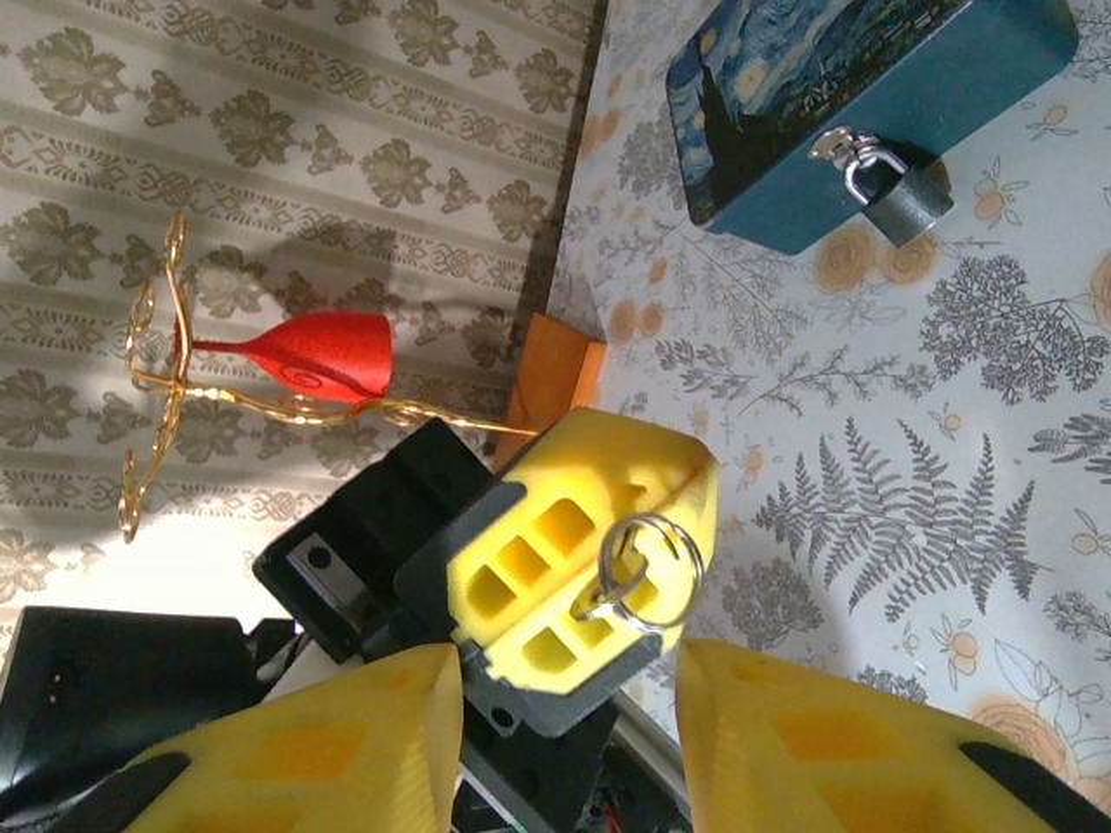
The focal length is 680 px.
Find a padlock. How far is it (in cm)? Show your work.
Position in the image: (915, 203)
Edge pixels: (854, 154), (929, 228)
Size in pixels = sqrt((929 - 854)^2 + (228 - 154)^2) = 105 px
Real size ≈ 5.2 cm
Distance from the camera = focal length * real size / size in pixels = 680 * 5.2 / 105 = 33.7 cm
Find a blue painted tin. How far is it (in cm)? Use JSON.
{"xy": [773, 73], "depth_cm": 34.4}
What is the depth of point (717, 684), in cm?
7.5
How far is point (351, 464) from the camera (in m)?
0.716
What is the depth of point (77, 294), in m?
0.581
